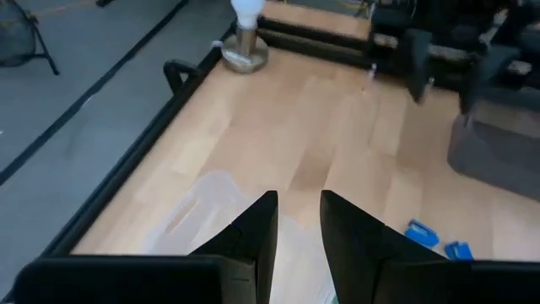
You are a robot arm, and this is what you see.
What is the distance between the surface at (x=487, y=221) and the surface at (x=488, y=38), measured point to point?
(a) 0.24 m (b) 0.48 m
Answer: a
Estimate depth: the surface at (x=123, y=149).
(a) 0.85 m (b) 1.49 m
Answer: b
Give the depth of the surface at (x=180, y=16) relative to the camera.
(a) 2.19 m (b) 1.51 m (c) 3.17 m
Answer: a
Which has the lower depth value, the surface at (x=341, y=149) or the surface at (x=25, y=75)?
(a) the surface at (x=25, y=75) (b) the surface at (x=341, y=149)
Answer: b
